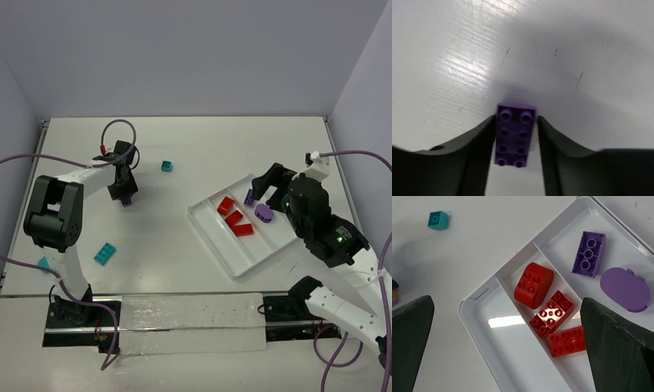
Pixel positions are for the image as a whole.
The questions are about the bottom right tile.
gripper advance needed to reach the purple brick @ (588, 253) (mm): 184
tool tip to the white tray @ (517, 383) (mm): 287
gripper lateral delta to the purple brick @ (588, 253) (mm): 106 to the right
